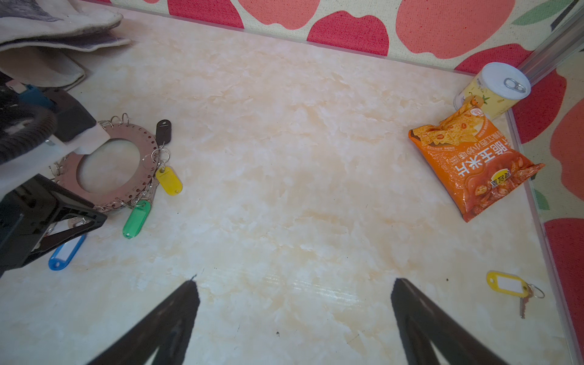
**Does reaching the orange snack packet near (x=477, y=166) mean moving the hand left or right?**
right

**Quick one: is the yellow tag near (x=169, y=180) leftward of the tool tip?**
yes

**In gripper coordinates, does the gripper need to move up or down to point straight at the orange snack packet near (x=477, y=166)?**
down

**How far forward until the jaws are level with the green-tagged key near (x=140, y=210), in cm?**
17.0

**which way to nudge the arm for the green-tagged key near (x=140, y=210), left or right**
left

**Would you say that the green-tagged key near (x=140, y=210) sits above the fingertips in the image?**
yes

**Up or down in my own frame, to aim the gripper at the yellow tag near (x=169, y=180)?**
down

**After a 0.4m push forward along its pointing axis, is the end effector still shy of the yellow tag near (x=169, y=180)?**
no

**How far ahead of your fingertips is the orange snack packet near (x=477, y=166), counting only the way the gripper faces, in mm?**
203

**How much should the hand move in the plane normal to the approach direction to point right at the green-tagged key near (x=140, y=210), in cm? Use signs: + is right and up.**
(-21.0, -8.2)

